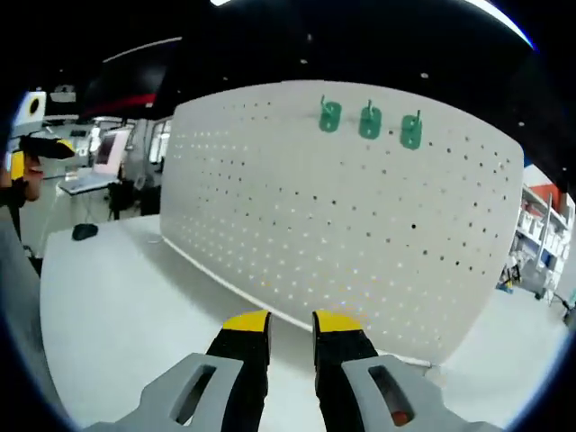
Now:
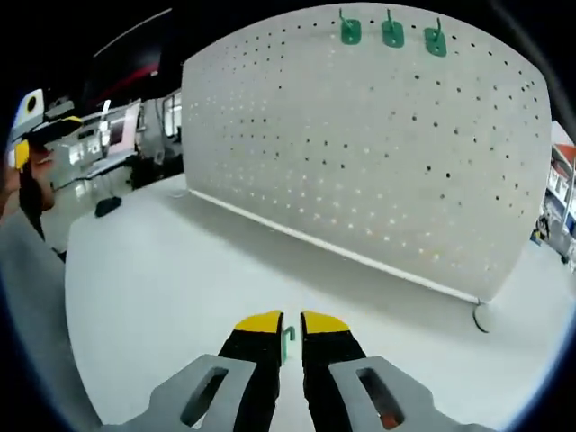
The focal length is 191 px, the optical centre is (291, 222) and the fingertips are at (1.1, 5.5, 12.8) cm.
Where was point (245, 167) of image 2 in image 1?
[219, 224]
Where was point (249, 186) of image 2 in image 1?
[221, 244]
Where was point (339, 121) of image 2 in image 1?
[311, 191]
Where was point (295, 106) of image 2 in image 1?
[274, 171]
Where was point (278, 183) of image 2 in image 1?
[249, 244]
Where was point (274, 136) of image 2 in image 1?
[249, 200]
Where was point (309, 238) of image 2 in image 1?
[271, 309]
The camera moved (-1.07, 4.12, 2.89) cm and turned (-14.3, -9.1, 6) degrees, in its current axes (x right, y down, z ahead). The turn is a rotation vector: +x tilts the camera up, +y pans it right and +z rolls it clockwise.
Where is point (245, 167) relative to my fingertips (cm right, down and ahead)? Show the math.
Match in image 1: (219, 224)
Lens distortion: too large to triangulate
Estimated depth ≈ 31.5 cm
Right of the camera ≈ -8.0 cm
Down from the camera ≈ -9.5 cm
Offset = (right, down, depth) - fingertips = (-8.0, -9.5, 31.5) - (1.1, 5.5, 12.8) = (-9.1, -15.0, 18.7) cm
Would closing now pinch that exact spot? no
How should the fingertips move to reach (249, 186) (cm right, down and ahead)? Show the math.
Match in image 1: (221, 244)
Lens distortion: too large to triangulate
Estimated depth ≈ 32.7 cm
Right of the camera ≈ -7.3 cm
Down from the camera ≈ -6.3 cm
Offset = (right, down, depth) - fingertips = (-7.3, -6.3, 32.7) - (1.1, 5.5, 12.8) = (-8.4, -11.8, 19.9) cm
Would closing now pinch that exact spot? no
